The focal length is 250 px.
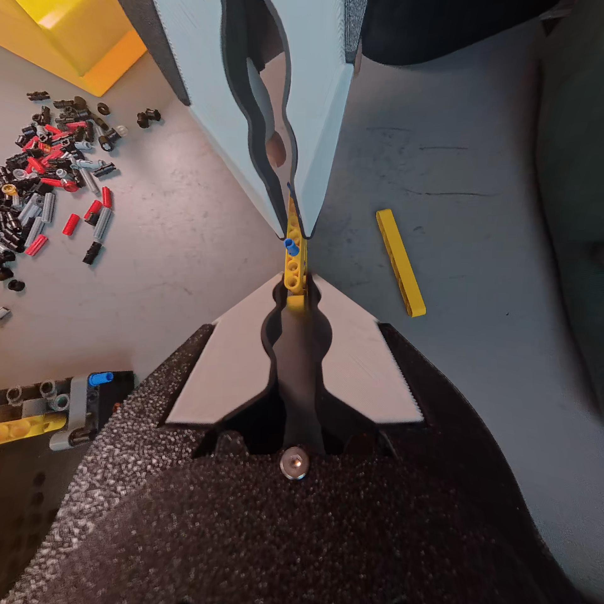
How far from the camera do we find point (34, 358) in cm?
16.0

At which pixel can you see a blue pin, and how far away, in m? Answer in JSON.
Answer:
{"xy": [292, 244], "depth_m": 0.117}

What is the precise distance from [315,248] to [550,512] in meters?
0.182

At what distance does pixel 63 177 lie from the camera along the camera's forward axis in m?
0.184

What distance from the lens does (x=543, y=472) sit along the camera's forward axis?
12.8 cm

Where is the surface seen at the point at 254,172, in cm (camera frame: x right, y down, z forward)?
(-2.0, -5.5, 10.8)

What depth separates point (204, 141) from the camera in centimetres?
19.4

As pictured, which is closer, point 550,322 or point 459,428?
point 459,428

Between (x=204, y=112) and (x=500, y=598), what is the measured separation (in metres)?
0.149

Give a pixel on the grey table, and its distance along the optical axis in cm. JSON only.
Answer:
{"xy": [162, 262], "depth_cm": 17.1}

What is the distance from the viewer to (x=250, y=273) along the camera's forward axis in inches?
6.51

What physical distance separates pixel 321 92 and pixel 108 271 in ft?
0.557

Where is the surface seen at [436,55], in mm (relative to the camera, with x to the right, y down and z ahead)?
(104, -191, 197)

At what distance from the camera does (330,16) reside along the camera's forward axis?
79 millimetres

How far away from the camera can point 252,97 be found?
10.4cm

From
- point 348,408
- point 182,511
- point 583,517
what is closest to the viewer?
point 182,511

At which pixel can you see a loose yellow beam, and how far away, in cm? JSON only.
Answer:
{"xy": [401, 262], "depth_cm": 15.3}

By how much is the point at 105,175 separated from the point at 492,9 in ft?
1.031

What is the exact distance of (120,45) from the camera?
0.652 feet

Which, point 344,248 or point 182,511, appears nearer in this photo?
point 182,511
